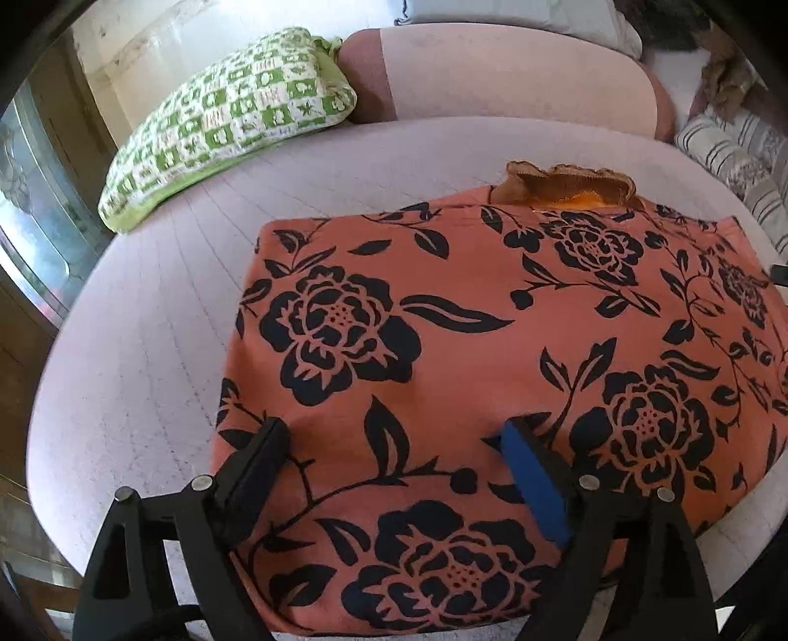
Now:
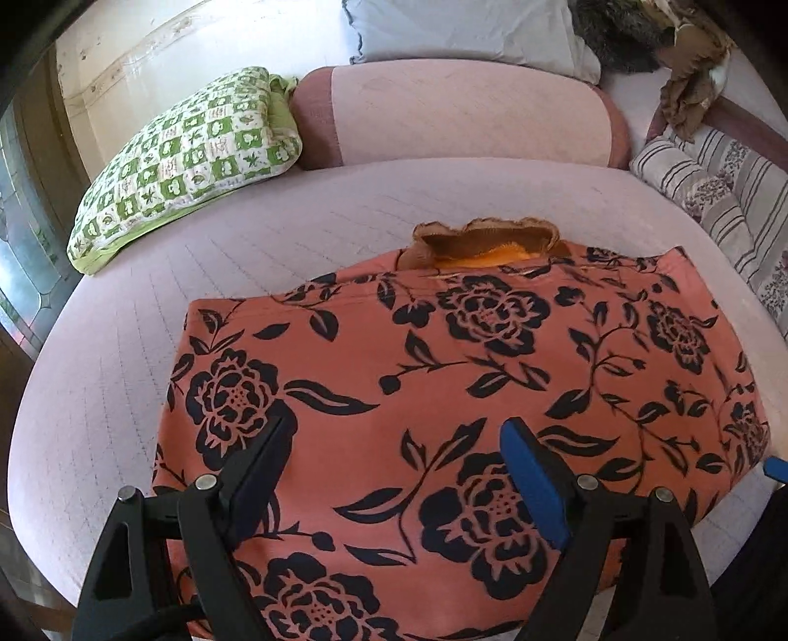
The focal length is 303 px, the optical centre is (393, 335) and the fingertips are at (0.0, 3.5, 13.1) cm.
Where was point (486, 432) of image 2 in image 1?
[618, 352]
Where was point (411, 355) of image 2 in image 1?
[534, 274]
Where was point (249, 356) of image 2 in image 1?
[349, 271]
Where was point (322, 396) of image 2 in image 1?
[448, 312]
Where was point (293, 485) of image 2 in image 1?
[423, 414]
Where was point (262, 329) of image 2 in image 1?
[359, 245]
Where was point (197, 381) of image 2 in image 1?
[279, 302]
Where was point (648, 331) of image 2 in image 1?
[721, 282]
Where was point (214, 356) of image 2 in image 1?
[300, 275]
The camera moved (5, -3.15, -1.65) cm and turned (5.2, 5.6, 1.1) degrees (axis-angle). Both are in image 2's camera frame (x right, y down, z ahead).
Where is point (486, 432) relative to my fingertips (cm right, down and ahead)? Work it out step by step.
In image 1: (618, 352)
Lens distortion: too large to triangulate
Depth ≈ 14.0 cm
Right of the camera ≈ 4.6 cm
Down from the camera ≈ 4.8 cm
Offset = (right, down, depth) - fingertips = (4.6, 4.8, 14.0) - (0.0, 3.5, 13.1) = (4.6, 1.3, 0.9) cm
If I closed now, would that point be between the fingertips? maybe
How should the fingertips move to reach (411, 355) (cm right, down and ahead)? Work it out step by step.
In image 1: (534, 274)
Lens distortion: too large to triangulate
Depth ≈ 17.6 cm
Right of the camera = (x - centre x) × depth / focal length = (411 - 393) × 17.6 / 303 = 1.0 cm
Down from the camera = (y - centre y) × depth / focal length = (355 - 335) × 17.6 / 303 = 1.2 cm
Offset = (right, down, depth) - fingertips = (1.0, 1.2, 17.6) - (0.0, 3.5, 13.1) = (1.0, -2.3, 4.5) cm
If I closed now, would that point be between the fingertips? no
